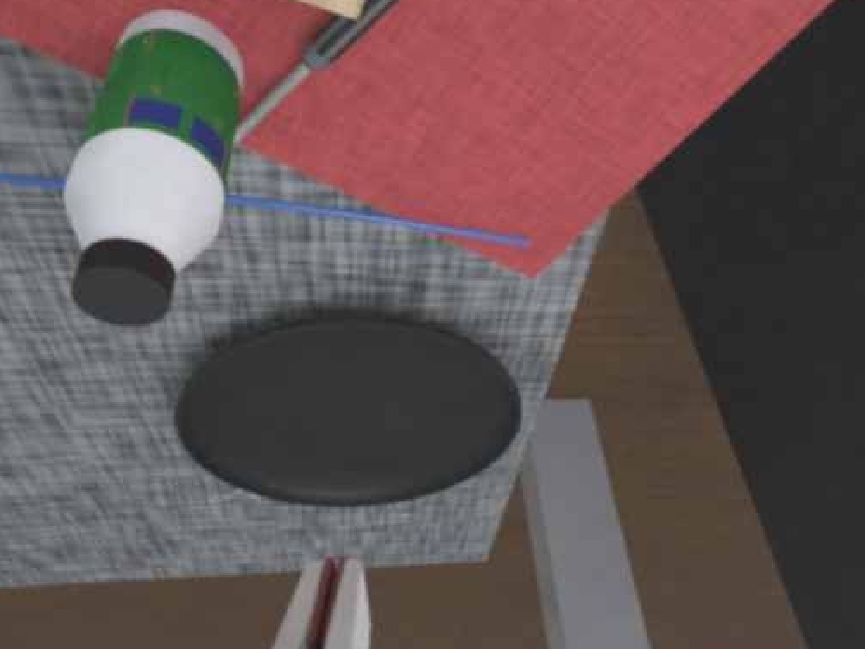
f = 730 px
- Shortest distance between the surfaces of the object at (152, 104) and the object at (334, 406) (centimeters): 13.1
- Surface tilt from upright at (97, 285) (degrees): 90
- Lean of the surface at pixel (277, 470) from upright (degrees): 65
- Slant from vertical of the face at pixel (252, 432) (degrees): 90
